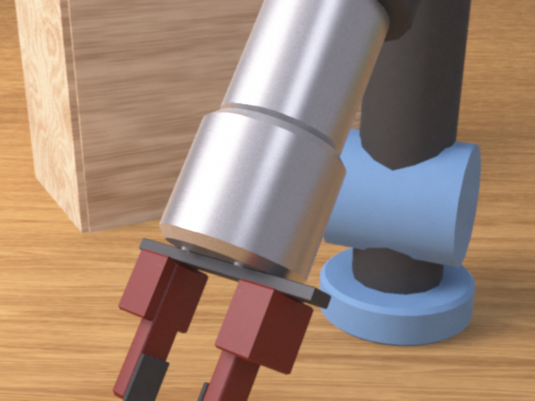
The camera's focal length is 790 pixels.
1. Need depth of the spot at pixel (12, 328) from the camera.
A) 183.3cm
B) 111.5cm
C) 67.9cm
C
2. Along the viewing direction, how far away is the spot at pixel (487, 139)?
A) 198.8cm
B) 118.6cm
B
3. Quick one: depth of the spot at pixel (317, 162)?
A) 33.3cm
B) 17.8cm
A
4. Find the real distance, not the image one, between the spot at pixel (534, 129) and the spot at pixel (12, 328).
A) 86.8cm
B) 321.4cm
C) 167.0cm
A
